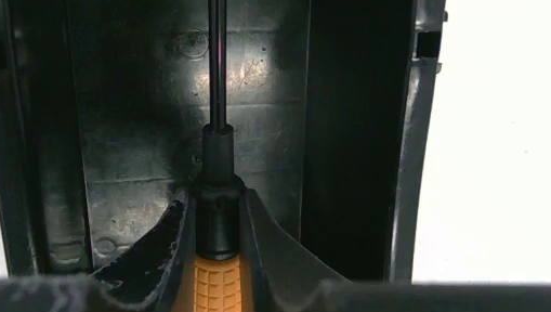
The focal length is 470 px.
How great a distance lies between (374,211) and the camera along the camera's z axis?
16.1 cm

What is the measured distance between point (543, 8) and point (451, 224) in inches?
4.44

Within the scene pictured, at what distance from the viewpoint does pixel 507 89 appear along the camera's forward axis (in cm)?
23.8

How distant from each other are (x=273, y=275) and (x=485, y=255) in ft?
0.725

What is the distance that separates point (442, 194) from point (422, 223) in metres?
0.018

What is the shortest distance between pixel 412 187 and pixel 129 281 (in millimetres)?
100

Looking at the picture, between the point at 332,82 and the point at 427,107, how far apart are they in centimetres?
5.0

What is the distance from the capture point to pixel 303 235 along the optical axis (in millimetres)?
229

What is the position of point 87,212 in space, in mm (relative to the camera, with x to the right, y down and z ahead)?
(-83, 25, 199)

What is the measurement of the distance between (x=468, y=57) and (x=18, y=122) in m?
0.196

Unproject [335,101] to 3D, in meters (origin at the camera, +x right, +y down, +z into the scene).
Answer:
(0.022, -0.021, 0.183)

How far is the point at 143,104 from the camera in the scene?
0.191 metres

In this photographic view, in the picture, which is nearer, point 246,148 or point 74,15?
point 74,15

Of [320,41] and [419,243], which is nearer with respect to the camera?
[320,41]

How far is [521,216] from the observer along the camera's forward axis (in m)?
0.265

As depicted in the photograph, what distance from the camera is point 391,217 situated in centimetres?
15.2

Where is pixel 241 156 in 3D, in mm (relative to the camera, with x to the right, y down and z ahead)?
(-16, 0, 211)

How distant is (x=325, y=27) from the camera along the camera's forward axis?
0.186m

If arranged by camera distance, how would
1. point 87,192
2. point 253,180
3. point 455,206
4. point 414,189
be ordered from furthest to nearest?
point 455,206 > point 253,180 > point 87,192 > point 414,189

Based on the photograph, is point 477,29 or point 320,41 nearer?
point 320,41

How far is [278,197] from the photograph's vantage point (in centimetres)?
22.3

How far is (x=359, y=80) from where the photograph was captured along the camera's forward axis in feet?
0.530

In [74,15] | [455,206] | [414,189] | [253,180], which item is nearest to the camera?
[414,189]
